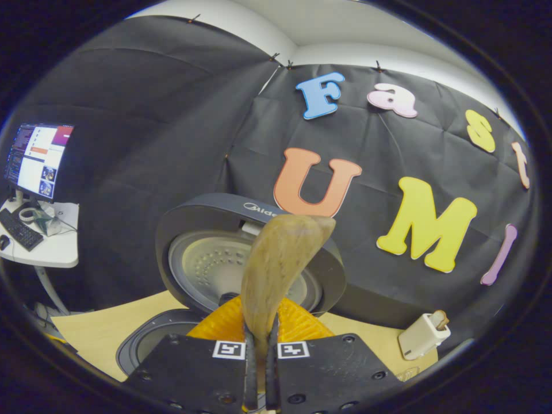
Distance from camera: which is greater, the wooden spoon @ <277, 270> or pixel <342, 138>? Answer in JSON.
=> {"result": "pixel <342, 138>"}
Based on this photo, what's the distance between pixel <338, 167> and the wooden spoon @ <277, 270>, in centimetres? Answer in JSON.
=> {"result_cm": 73.5}
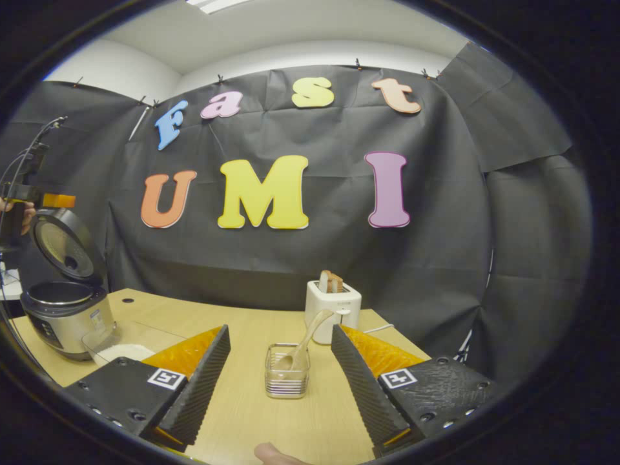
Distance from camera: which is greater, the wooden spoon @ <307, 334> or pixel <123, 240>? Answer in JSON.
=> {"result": "pixel <123, 240>"}
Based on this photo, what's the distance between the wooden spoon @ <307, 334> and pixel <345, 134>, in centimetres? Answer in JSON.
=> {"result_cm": 79.0}
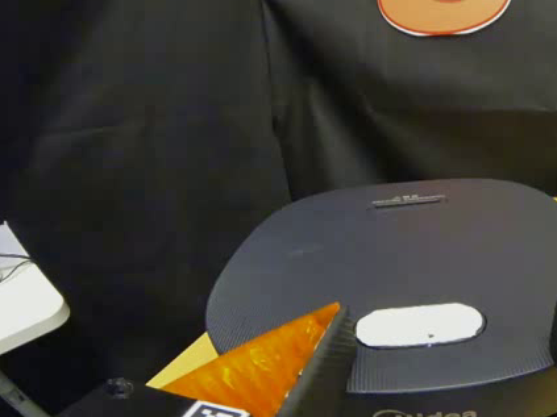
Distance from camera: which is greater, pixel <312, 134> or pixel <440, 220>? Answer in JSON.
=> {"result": "pixel <312, 134>"}
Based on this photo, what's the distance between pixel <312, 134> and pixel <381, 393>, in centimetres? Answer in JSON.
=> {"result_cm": 80.1}
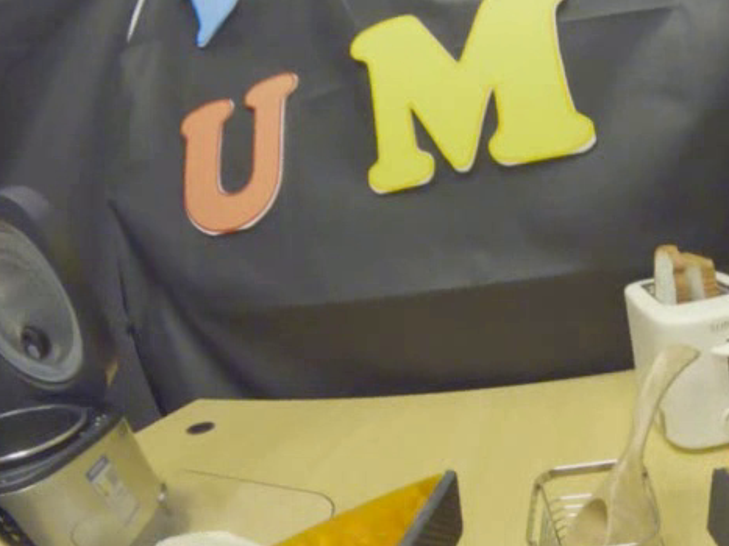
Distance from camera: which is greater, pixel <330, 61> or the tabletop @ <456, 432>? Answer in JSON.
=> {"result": "pixel <330, 61>"}
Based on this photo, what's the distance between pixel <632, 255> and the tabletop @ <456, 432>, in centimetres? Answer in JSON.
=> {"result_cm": 35.2}
